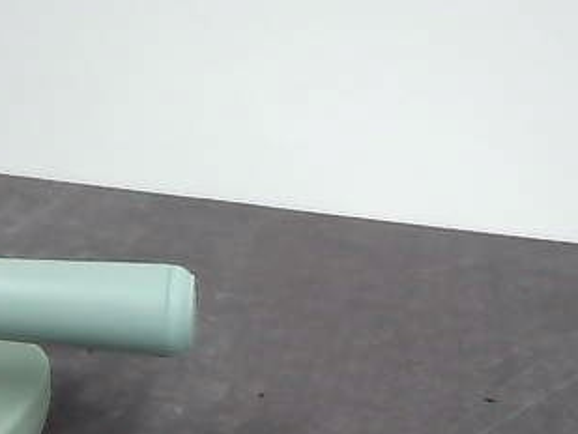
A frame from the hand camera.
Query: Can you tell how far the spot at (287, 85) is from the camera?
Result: In this image, the depth of the spot at (287, 85) is roughly 28.4 inches.
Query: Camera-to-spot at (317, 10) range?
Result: In camera coordinates, the spot at (317, 10) has a depth of 27.6 inches.
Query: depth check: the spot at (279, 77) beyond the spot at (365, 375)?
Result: yes
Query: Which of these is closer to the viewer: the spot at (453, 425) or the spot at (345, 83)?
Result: When the spot at (453, 425) and the spot at (345, 83) are compared by distance to the camera, the closer is the spot at (453, 425).
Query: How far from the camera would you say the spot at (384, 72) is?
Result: The spot at (384, 72) sits 27.9 inches from the camera.
